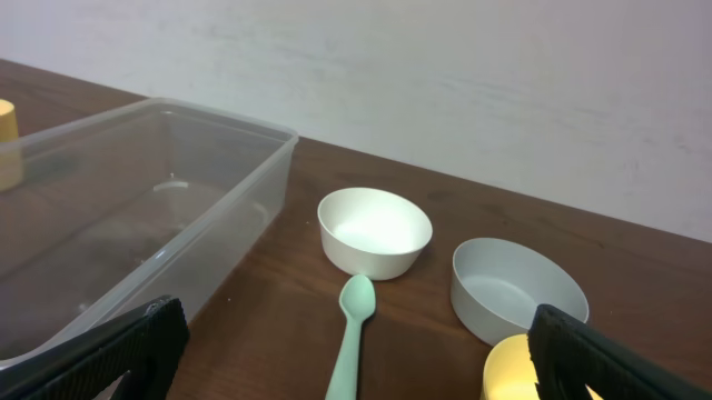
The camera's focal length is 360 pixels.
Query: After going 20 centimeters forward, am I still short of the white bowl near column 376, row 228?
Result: Yes
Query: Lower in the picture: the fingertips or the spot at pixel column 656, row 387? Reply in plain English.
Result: The spot at pixel column 656, row 387 is lower in the picture.
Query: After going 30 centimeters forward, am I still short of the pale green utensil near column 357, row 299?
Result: No
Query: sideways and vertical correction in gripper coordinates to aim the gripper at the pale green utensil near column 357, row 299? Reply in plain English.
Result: Aligning the claw with the pale green utensil near column 357, row 299 in the end effector's frame takes 0.3 centimeters to the right and 14.3 centimeters down.
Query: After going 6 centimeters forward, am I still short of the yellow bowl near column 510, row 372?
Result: Yes
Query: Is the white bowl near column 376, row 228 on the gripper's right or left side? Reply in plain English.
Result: Relative to my fingers, the white bowl near column 376, row 228 is on my right.
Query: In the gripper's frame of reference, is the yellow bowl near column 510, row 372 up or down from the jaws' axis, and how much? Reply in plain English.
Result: The up/down move of the end effector in its own frame that lines it up with the yellow bowl near column 510, row 372 is 15.2 centimeters down.
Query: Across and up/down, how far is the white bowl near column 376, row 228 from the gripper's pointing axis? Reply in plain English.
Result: To line the gripper up with the white bowl near column 376, row 228 in its own frame, it should move 2.5 centimeters to the right and 13.1 centimeters down.
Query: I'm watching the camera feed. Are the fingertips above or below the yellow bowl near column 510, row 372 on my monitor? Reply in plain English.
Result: In the frame, the fingertips are above the yellow bowl near column 510, row 372.
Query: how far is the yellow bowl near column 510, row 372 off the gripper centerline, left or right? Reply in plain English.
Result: In the left-right direction, the yellow bowl near column 510, row 372 is displaced from the claw by 11.3 centimeters to the right.
